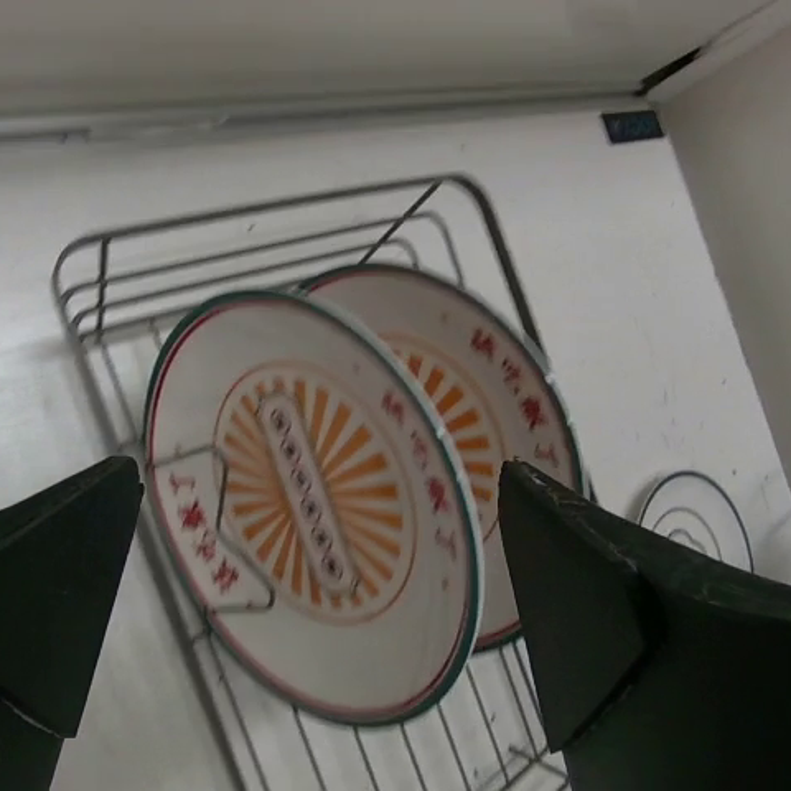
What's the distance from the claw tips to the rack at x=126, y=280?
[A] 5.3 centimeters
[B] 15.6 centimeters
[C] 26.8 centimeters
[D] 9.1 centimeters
[C] 26.8 centimeters
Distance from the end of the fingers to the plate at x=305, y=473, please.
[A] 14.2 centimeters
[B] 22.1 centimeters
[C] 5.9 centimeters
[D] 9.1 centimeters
[A] 14.2 centimeters
